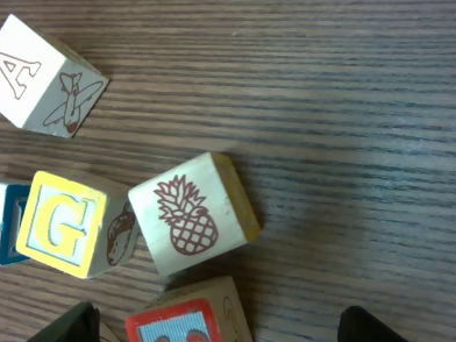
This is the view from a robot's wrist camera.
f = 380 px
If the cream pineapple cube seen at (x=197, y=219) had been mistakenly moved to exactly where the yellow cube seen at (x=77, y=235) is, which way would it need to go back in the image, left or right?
right
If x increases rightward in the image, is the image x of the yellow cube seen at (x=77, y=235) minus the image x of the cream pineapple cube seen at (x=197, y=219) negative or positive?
negative
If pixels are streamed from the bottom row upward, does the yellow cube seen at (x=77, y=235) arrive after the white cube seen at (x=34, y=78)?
no
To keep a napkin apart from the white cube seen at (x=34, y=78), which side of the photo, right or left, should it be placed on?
right
